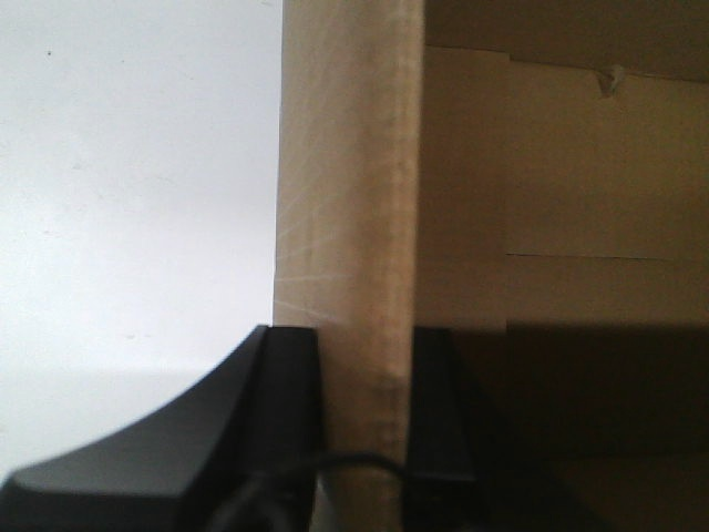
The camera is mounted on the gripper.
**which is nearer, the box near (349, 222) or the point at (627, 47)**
the box near (349, 222)

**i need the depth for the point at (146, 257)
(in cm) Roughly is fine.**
about 36 cm

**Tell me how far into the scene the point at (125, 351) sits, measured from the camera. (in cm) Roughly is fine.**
about 35 cm

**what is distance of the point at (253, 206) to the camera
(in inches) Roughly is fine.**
about 15 in

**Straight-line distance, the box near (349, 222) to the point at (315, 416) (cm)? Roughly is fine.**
about 3 cm

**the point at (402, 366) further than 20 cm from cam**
no

